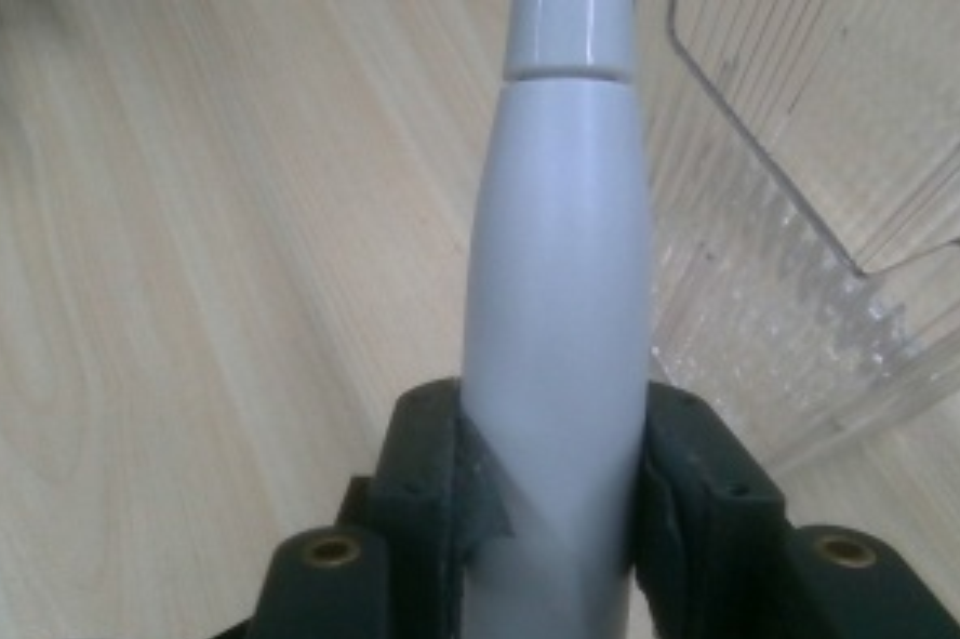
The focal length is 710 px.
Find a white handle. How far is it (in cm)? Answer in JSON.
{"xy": [556, 306], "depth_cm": 8.1}
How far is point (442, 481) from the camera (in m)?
0.07
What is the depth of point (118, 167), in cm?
22.6
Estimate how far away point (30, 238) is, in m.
0.21
